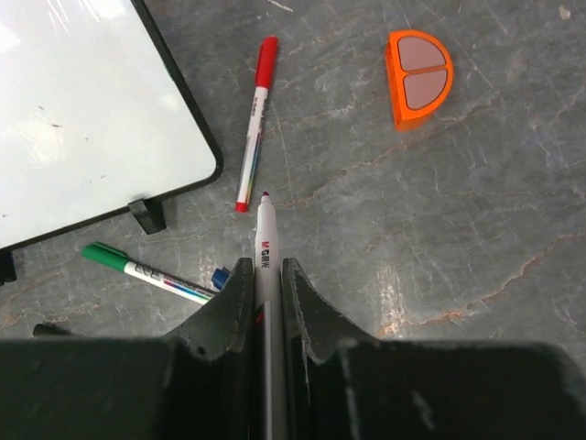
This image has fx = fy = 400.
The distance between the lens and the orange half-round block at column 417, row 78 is 0.274 m.
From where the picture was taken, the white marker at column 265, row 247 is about 0.154 m away.
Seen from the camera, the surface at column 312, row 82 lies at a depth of 0.316 m.
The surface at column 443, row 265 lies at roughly 0.294 m from the camera.
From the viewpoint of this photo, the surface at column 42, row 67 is 0.228 m away.
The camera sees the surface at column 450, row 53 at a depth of 0.304 m.
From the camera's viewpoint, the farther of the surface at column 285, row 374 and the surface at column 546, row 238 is the surface at column 546, row 238.
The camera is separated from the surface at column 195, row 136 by 0.270 m.
